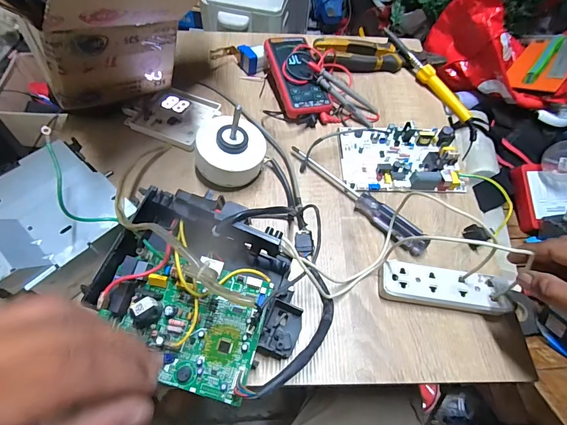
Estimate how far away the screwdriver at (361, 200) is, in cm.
46.4
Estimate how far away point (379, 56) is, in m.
0.594
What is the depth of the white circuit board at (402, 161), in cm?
50.2
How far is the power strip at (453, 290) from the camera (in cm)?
40.2
